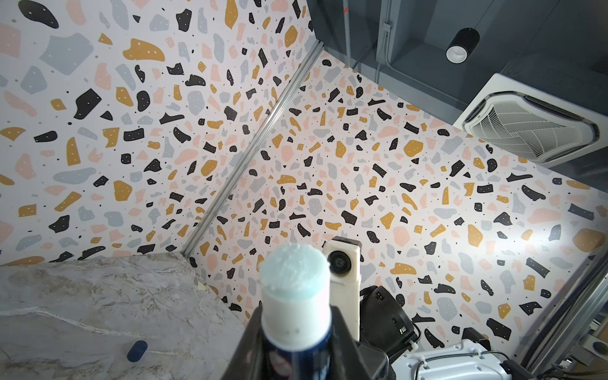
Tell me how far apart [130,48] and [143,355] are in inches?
22.54

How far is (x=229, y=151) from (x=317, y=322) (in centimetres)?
77.9

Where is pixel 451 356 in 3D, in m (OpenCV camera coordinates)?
(0.222, 0.213, 0.311)

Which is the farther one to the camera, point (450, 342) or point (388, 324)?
point (450, 342)

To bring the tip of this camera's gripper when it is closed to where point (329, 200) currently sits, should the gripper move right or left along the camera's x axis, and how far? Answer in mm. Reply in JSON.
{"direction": "right", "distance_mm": 110}

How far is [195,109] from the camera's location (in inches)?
22.98

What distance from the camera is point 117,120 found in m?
0.457

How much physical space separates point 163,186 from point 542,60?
2.846m

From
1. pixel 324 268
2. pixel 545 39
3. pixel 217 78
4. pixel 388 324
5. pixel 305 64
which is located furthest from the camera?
pixel 545 39

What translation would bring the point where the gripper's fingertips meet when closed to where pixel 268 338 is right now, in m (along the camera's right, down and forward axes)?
(-0.010, -0.008, -0.023)

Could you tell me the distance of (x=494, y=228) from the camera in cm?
64.1

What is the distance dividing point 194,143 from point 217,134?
0.258 ft

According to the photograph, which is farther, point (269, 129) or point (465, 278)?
point (269, 129)

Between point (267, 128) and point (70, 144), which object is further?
point (267, 128)

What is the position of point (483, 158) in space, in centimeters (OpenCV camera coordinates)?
(59.4, -12.7, 68.6)

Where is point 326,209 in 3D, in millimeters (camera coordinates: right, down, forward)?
(98, 31, 776)

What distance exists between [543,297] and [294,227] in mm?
736

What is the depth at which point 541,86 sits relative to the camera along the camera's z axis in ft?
5.590

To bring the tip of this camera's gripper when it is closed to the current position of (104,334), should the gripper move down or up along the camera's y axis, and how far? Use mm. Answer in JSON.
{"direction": "down", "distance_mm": 198}

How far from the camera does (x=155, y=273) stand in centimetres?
64.5

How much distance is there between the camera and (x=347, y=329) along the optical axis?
0.257 ft

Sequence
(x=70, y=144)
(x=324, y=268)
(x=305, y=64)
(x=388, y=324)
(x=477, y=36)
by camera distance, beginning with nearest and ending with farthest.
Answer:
(x=324, y=268) → (x=388, y=324) → (x=70, y=144) → (x=305, y=64) → (x=477, y=36)

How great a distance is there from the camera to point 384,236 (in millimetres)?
718

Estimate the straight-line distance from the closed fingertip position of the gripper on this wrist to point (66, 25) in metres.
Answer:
0.539

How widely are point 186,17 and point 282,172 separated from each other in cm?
49.0

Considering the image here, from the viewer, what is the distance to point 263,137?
842 millimetres

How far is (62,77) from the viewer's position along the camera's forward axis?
0.362 meters
